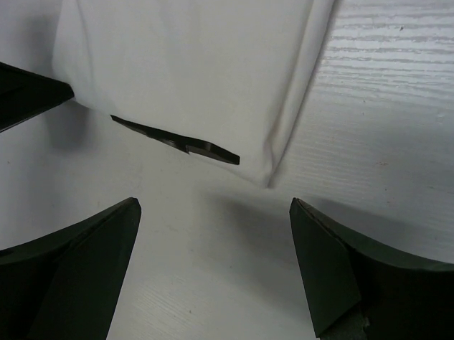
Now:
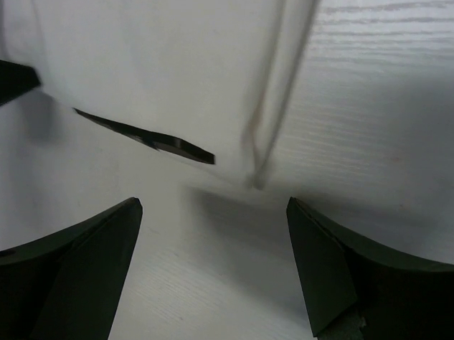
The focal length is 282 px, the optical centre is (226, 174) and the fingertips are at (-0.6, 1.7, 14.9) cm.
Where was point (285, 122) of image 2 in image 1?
[296, 133]
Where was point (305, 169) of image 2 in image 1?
[311, 172]
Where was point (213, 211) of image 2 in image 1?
[233, 211]
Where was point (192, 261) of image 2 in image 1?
[206, 256]
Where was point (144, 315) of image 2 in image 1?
[153, 310]
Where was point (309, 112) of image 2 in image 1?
[316, 125]
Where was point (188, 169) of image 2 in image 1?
[211, 172]
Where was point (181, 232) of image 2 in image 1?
[198, 229]
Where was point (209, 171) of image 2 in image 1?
[232, 171]
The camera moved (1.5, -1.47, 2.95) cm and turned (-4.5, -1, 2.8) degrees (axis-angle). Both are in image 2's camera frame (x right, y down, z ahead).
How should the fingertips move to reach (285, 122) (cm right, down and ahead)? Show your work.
Match in image 1: (296, 133)
Lens distortion: small
Without the rotation = (296, 133) rotated by (4.5, 1, -2.8) degrees = (300, 106)
Shift in y = 106 − 122 = -16 px
Pixels from centre = 106 − 174 = -68 px
Depth = (focal length × move down − pixels from centre × move ahead) ÷ shift = (282 × (-1.47) − (-68) × 2.95) ÷ (-16) = (-414.54 − (-200.6)) ÷ (-16) = -213.94 ÷ (-16) = 13.4 cm
Right of the camera = (x − centre x) × depth ÷ focal length = (285 − 226) × 13.4 ÷ 282 = 2.8 cm
Down from the camera = (y − centre y) × depth ÷ focal length = (122 − 174) × 13.4 ÷ 282 = -2.5 cm
From the fingertips = (right, down, depth) − fingertips = (2.8, -2.5, 13.4) − (-0.6, 1.7, 14.9) = (3.4, -4.2, -1.5) cm
Between the fingers? no
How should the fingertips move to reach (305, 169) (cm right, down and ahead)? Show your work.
Match in image 1: (311, 172)
Lens distortion: small
Without the rotation = (311, 172) rotated by (4.5, 1, -2.8) degrees = (316, 145)
Shift in y = 145 − 169 = -24 px
Pixels from centre = 145 − 174 = -29 px
Depth = (focal length × move down − pixels from centre × move ahead) ÷ shift = (282 × (-1.47) − (-29) × 2.95) ÷ (-24) = (-414.54 − (-85.55)) ÷ (-24) = -328.99 ÷ (-24) = 13.7 cm
Right of the camera = (x − centre x) × depth ÷ focal length = (305 − 226) × 13.7 ÷ 282 = 3.8 cm
Down from the camera = (y − centre y) × depth ÷ focal length = (169 − 174) × 13.7 ÷ 282 = -0.2 cm
From the fingertips = (right, down, depth) − fingertips = (3.8, -0.2, 13.7) − (-0.6, 1.7, 14.9) = (4.4, -1.9, -1.2) cm
Between the fingers? no
